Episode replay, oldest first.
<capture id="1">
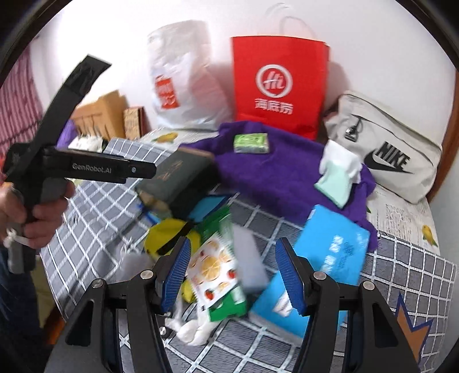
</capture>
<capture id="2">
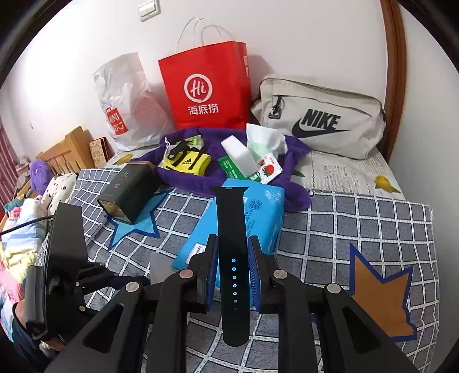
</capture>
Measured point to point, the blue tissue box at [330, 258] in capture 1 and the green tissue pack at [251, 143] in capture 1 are 29.1 centimetres apart.
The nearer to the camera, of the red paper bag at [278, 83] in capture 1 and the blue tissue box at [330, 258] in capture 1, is the blue tissue box.
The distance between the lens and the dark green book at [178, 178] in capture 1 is 24.7 centimetres.
